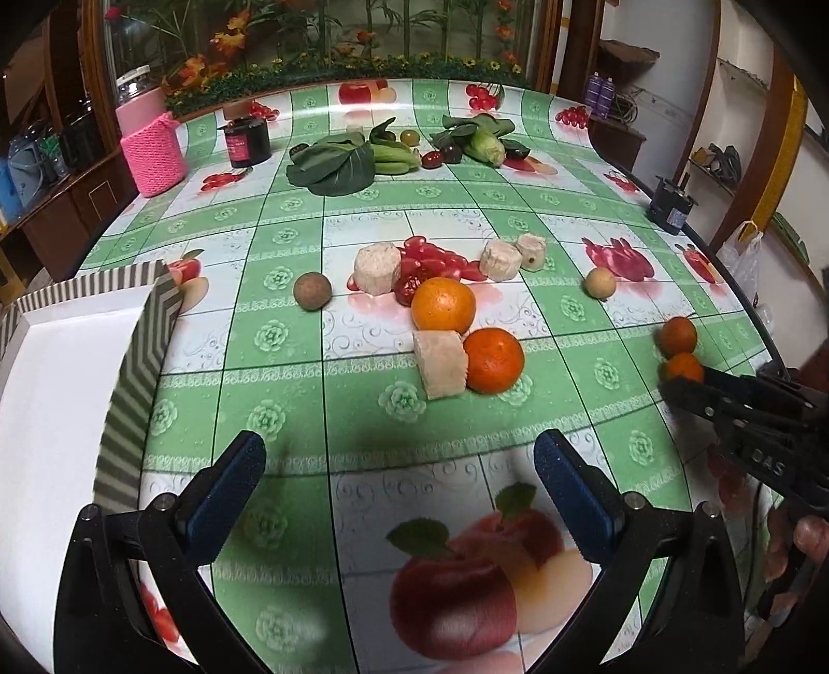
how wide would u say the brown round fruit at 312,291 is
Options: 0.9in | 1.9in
0.9in
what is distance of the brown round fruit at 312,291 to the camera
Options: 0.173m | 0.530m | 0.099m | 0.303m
0.173m
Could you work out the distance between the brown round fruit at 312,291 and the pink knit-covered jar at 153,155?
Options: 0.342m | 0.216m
0.342m
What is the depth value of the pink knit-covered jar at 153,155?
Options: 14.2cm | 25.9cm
25.9cm
